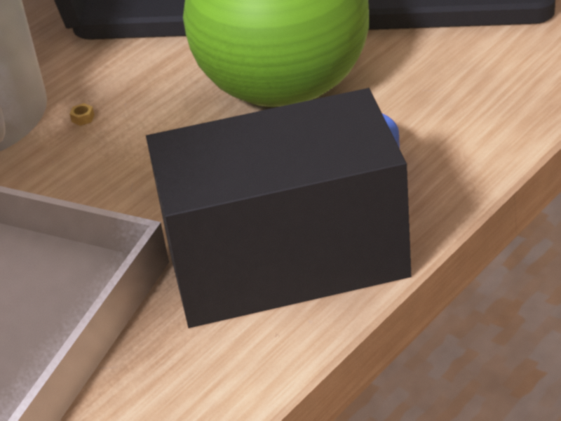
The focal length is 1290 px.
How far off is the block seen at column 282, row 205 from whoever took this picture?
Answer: 45.8 cm
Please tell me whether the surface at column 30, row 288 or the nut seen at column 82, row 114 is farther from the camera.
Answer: The nut seen at column 82, row 114
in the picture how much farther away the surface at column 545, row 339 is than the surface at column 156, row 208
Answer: 103.2 cm
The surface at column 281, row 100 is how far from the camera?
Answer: 56.3 cm
